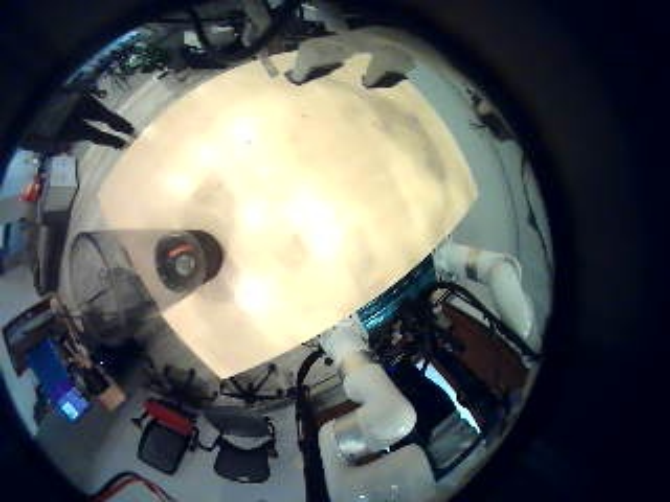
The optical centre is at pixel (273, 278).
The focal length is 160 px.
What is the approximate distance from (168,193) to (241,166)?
0.612 feet

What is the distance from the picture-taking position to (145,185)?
11.51 inches

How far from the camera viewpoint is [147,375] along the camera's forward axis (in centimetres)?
145.8

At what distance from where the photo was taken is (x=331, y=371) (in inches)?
53.88

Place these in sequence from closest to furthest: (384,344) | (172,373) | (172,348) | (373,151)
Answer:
1. (373,151)
2. (384,344)
3. (172,348)
4. (172,373)

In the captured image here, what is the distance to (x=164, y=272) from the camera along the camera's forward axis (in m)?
0.160

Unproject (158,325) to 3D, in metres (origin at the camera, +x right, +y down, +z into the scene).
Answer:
(-1.101, 0.454, 1.258)

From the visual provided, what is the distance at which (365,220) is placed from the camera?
306mm

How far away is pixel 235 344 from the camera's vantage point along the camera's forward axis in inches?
15.53

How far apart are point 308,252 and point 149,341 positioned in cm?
184.7

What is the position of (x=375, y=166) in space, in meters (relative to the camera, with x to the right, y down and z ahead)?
(0.239, -0.261, 0.270)

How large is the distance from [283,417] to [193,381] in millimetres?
1041

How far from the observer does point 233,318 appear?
375 mm

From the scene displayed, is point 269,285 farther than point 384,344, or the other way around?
point 384,344

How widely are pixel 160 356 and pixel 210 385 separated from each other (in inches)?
25.06

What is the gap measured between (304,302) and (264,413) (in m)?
1.806

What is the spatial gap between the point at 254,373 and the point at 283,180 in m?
1.566

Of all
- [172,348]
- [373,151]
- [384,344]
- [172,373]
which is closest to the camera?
[373,151]

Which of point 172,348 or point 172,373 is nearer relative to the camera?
point 172,348

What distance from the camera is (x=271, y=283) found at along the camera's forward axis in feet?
1.145

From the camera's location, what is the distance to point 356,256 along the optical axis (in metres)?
0.327

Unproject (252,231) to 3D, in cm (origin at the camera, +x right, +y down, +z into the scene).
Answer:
(-4.3, -10.0, 32.1)

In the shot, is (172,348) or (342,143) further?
(172,348)
